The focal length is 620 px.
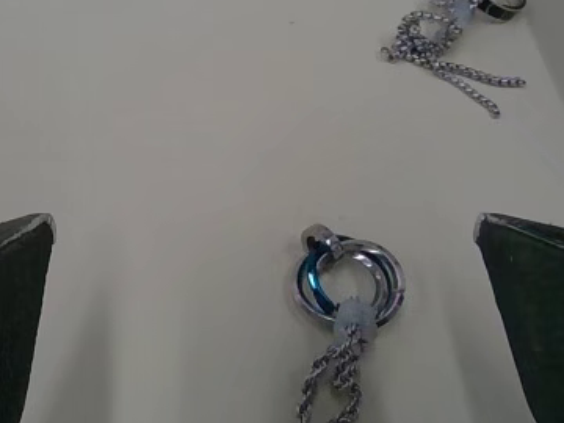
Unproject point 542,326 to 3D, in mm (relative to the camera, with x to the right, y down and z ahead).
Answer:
(35, 15, 88)

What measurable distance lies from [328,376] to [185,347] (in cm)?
3.0

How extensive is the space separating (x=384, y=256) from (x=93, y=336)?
0.221 feet

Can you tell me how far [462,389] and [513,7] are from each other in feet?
0.435

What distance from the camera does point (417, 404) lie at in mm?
130

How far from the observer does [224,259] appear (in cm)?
14.3

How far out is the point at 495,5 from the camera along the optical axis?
0.205 metres

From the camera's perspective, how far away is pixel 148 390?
0.402 ft

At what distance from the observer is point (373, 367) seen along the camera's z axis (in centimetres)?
13.3

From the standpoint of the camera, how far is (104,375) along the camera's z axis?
0.402 ft

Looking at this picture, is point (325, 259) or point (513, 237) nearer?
point (513, 237)

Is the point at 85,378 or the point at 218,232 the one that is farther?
the point at 218,232

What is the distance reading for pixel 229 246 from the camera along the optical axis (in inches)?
5.71

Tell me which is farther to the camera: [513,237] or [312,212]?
[312,212]

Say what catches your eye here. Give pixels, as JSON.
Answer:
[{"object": "chain", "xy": [345, 315]}]

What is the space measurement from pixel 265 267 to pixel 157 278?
0.025 meters

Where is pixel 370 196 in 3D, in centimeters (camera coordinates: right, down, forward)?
(2.2, -0.4, 16.0)

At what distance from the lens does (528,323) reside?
9.2cm
